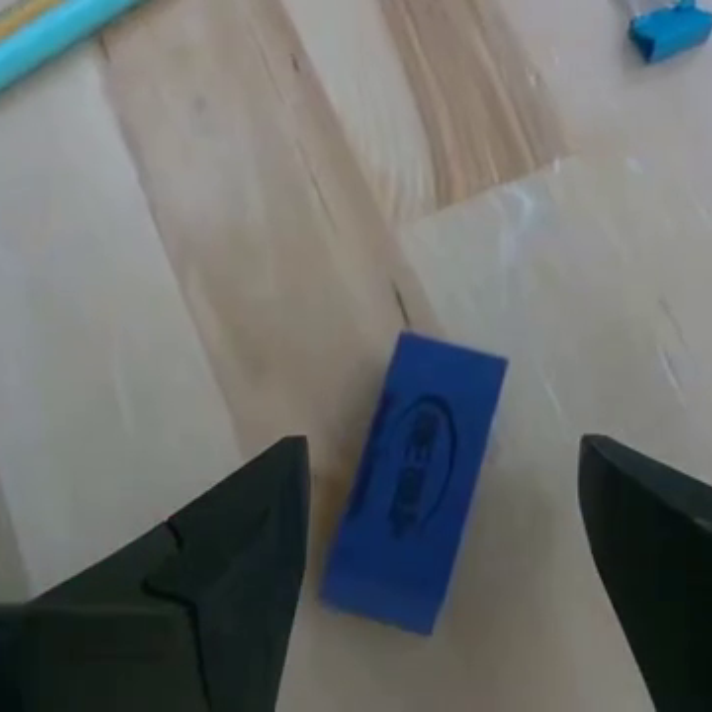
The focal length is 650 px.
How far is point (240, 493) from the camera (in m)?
0.079
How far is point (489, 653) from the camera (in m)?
0.109
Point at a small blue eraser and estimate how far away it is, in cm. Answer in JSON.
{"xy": [390, 566], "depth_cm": 10.7}
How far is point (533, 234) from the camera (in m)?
0.129
